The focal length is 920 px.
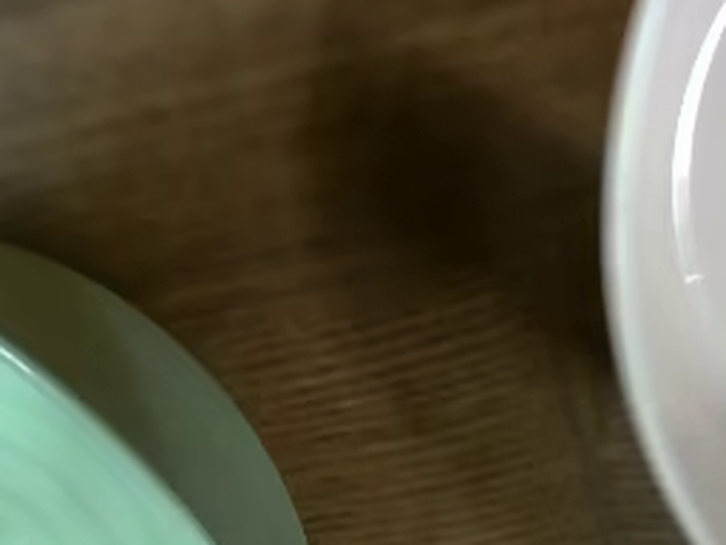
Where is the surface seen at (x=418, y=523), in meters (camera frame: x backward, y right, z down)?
(-0.133, 0.008, 0.037)

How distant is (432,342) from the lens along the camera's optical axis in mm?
129

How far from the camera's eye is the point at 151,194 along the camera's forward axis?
127 millimetres

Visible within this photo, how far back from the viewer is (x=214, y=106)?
0.12 m

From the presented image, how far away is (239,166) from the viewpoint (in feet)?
0.41

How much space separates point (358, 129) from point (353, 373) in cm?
3.4

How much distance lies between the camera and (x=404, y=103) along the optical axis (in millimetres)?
124

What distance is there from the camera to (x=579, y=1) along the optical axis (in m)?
0.12

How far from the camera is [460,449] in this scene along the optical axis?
0.13 metres

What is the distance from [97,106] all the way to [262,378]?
4.3cm

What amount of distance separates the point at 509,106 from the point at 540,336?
0.03 meters

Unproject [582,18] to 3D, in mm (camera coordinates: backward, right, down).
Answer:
(-121, 28, -32)

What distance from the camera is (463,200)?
125mm

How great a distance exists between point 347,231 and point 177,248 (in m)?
0.02

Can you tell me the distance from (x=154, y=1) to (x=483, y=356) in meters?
0.07

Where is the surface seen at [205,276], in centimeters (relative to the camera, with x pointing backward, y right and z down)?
(-12.9, -2.2, 0.1)

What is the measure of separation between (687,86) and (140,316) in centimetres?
7.8

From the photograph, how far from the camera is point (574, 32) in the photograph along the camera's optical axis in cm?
12.1
